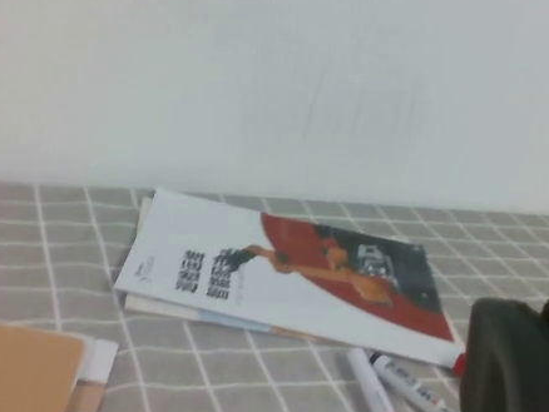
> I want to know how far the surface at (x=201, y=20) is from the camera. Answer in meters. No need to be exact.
About 0.71 m
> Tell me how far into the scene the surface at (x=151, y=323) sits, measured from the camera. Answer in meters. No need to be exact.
About 0.57 m
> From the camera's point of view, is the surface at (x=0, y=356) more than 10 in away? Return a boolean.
True
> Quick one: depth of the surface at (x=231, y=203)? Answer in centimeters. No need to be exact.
About 80 cm
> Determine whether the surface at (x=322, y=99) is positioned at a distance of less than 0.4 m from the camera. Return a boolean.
False
